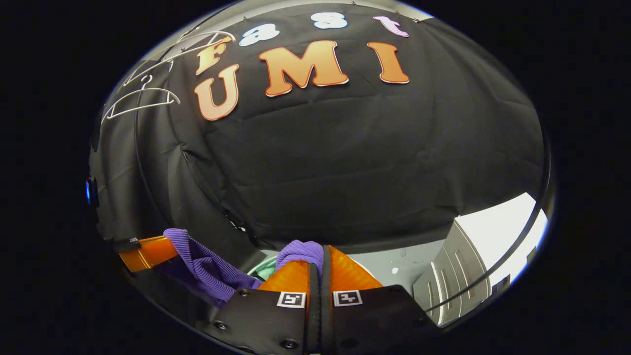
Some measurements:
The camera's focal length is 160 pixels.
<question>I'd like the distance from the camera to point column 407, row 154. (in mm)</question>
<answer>around 663 millimeters</answer>
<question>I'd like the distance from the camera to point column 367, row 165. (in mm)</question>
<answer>around 705 millimeters</answer>
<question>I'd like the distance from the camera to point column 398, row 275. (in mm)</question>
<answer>around 770 millimeters</answer>
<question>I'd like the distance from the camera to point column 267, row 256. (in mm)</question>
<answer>around 1133 millimeters</answer>
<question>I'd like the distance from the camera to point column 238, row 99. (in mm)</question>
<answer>around 576 millimeters</answer>
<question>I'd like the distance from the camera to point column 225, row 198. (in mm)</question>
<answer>around 900 millimeters</answer>
